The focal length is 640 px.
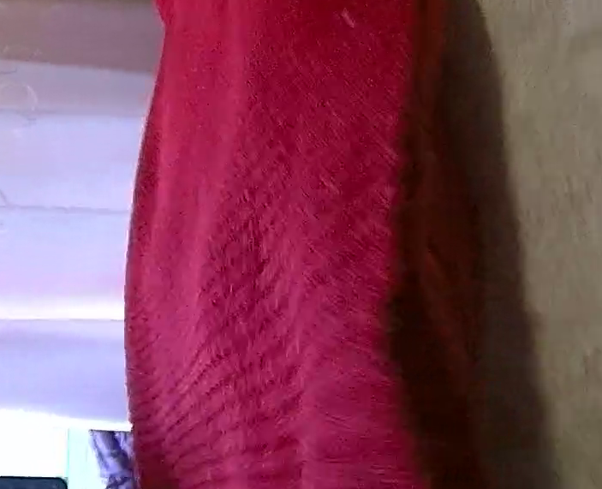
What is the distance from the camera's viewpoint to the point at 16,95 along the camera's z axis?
1186 millimetres

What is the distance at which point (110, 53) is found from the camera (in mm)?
1300

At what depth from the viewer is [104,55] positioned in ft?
4.235

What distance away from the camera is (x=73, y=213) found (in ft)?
3.712

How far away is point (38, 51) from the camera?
1.236 meters

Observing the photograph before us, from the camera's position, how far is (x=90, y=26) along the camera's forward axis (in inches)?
51.46
